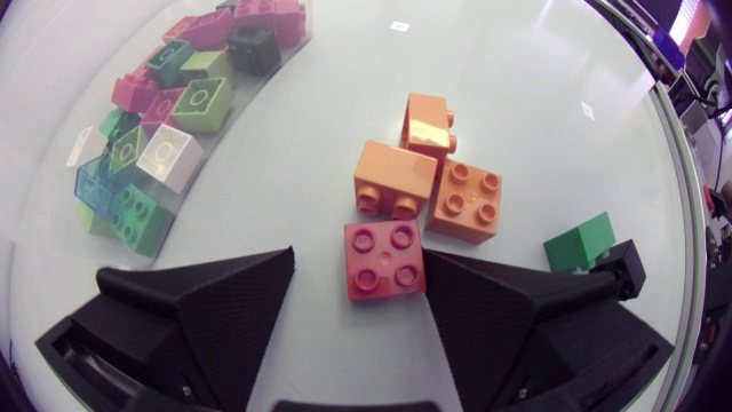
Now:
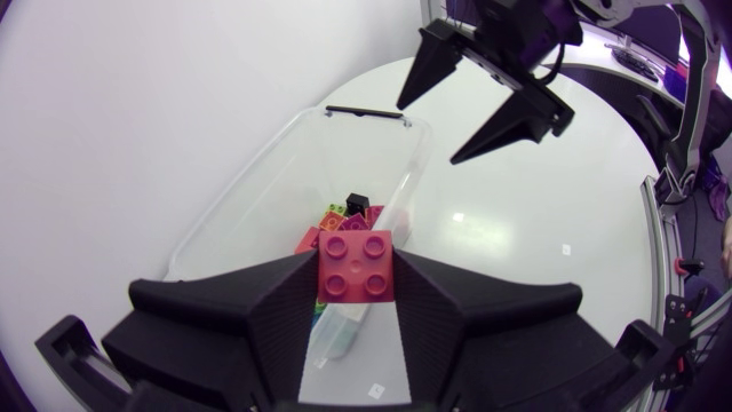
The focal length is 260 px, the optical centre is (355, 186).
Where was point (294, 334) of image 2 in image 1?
on the gripper
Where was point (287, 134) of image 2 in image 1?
out of view
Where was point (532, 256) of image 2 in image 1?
[539, 100]
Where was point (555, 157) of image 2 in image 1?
[544, 15]
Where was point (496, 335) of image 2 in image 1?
on the gripper
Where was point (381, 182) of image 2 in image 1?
out of view
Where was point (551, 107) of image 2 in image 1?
moved
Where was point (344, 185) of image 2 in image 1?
out of view
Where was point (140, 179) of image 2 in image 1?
out of view
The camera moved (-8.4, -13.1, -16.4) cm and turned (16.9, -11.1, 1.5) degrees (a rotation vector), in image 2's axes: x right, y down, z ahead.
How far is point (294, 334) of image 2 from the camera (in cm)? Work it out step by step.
Match in image 1: it moves with the camera, so can't triangulate
Estimated depth ≈ 6.4 cm
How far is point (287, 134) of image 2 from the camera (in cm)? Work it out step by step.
Match in image 1: out of view, so can't triangulate
Estimated depth ≈ 32.5 cm
